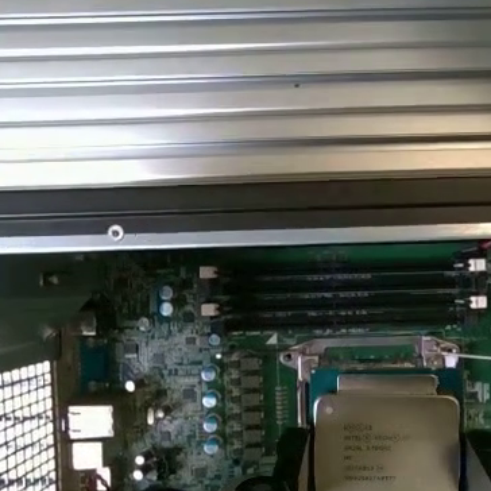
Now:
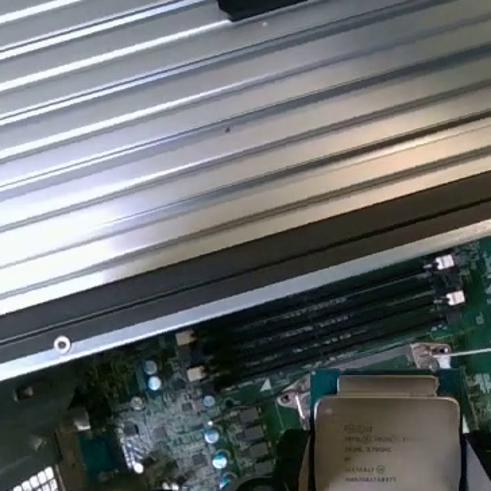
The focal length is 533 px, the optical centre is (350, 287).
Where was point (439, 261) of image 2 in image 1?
[471, 262]
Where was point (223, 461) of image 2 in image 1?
[212, 402]
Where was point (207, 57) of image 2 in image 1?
[296, 9]
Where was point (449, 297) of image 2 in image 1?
[472, 300]
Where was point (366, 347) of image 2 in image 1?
[378, 327]
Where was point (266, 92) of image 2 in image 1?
[344, 58]
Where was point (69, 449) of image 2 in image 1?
[69, 350]
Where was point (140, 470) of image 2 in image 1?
[131, 388]
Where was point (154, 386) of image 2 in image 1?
[165, 312]
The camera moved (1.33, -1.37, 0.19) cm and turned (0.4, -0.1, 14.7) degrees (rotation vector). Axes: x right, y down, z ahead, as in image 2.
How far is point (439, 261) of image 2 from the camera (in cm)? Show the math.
In image 1: (471, 262)
Lens distortion: small
With the camera's turn undone = (471, 262) rotated by (-0.4, 0.1, -14.7) degrees = (462, 236)
Disparity in y = 236 - 261 = -25 px
Pixels from centre = 236 - 287 = -51 px
Depth = (focal length * move down - pixels from centre * move ahead) / disparity = (533 * (-1.37) - (-51) * 0.19) / (-25) = (-730.21 - (-9.69)) / (-25) = -720.52 / (-25) = 28.8 cm
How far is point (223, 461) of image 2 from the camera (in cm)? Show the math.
In image 1: (212, 402)
Lens distortion: small
With the camera's turn undone = (212, 402) rotated by (-0.4, 0.1, -14.7) degrees = (247, 437)
Disparity in x = 247 - 223 = 24 px
Pixels from centre = 247 - 350 = -103 px
Depth = (focal length * move right - pixels from centre * move ahead) / disparity = (533 * 1.33 - (-103) * 0.19) / 24 = (708.89 - (-19.57)) / 24 = 728.46 / 24 = 30.4 cm
